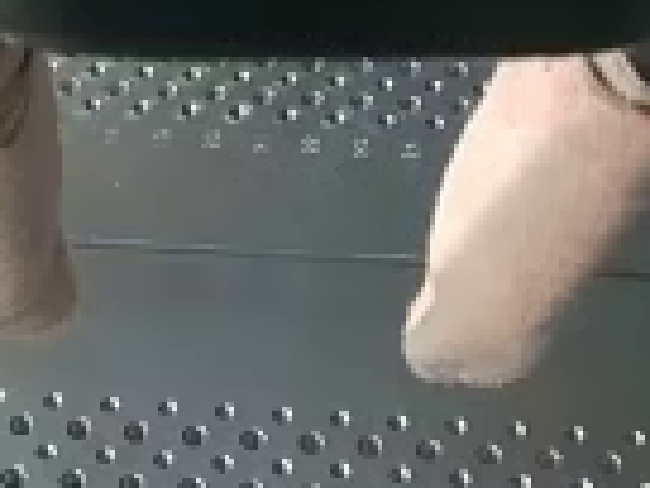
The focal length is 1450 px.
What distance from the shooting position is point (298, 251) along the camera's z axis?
1.846 feet

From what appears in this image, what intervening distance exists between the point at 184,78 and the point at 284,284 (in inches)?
4.48

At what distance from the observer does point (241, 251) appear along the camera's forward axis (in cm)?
56.0

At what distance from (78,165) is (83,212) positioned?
2.5 cm

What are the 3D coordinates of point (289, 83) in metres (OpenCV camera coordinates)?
(-0.015, -0.068, 0.616)

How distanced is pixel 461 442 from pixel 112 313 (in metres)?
0.14

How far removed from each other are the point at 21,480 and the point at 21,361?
0.05m

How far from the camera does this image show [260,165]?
587mm

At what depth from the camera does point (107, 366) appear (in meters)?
0.52

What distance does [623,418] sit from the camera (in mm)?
531

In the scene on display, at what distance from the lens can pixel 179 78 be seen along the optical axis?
612 millimetres

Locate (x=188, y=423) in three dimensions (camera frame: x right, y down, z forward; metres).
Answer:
(-0.048, 0.063, 0.512)

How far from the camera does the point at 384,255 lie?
0.56 metres

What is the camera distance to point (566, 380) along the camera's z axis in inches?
21.21

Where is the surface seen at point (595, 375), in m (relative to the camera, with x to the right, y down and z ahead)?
(0.097, 0.047, 0.541)

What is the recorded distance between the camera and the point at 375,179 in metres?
0.59
